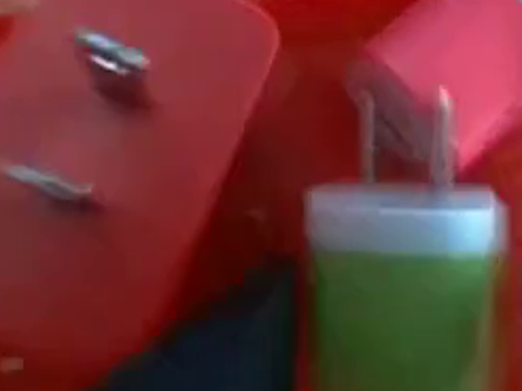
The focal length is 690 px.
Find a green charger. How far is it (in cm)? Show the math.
Position in the image: (404, 239)
Edges: (313, 266), (502, 254)
Size in the image = sqrt((502 - 313)^2 + (266 - 254)^2) = 189 px
Physical size: about 2.7 cm
Distance from the camera = focal length * physical size / size in the image = 690 * 2.7 / 189 = 9.9 cm
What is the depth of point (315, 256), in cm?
10.0
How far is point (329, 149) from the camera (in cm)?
14.1
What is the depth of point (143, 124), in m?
0.080
